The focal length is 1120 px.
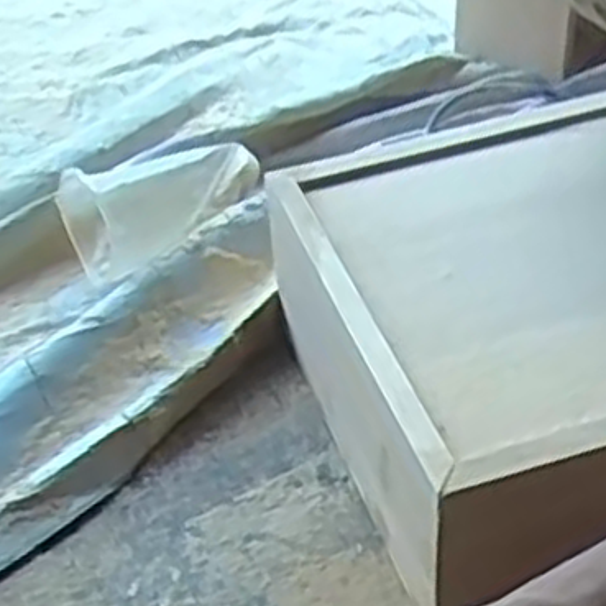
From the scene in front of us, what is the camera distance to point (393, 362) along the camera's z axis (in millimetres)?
638

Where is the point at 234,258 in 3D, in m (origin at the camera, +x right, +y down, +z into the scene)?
(-0.056, -0.036, 0.914)

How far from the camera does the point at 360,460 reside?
717 mm

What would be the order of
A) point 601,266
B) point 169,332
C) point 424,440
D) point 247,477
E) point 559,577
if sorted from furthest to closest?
point 169,332 → point 247,477 → point 601,266 → point 424,440 → point 559,577

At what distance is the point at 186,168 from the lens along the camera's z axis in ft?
3.065

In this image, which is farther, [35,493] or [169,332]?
[169,332]

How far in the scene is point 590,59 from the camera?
42.65 inches

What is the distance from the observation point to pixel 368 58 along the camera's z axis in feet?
3.702

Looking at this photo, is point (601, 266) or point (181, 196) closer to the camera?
point (601, 266)

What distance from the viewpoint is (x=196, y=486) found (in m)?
0.768

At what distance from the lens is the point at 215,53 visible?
3.844ft

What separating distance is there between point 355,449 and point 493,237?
16.3cm

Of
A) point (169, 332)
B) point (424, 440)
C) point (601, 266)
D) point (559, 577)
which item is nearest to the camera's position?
point (559, 577)

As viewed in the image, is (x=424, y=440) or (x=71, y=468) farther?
(x=71, y=468)

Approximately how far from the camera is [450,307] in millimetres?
676

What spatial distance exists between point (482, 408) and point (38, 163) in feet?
1.857

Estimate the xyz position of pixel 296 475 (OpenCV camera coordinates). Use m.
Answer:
(-0.005, 0.120, 0.769)

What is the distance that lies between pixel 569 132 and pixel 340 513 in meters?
0.311

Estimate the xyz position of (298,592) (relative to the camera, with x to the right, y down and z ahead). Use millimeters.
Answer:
(-3, 184, 700)

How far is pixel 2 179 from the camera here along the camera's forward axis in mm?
1014

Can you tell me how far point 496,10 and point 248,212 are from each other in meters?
0.354

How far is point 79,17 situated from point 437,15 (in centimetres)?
39.2

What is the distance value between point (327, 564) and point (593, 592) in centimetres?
37.9
